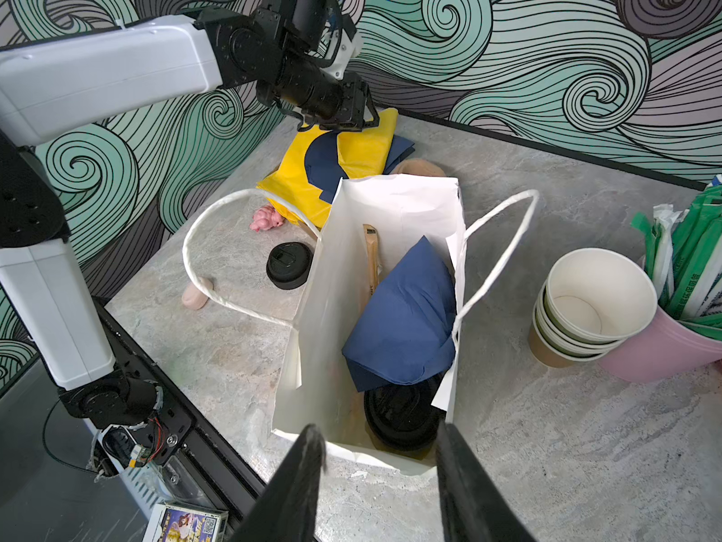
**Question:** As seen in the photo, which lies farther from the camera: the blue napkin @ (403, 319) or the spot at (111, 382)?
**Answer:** That's the spot at (111, 382).

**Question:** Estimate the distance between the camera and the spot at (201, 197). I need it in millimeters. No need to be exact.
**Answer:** 802 mm.

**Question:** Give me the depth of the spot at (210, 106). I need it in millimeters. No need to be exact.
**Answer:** It's roughly 736 mm from the lens.

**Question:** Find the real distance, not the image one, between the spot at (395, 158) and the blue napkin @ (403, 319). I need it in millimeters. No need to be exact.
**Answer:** Approximately 368 mm.

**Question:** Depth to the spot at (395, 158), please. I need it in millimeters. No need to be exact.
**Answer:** Roughly 555 mm.

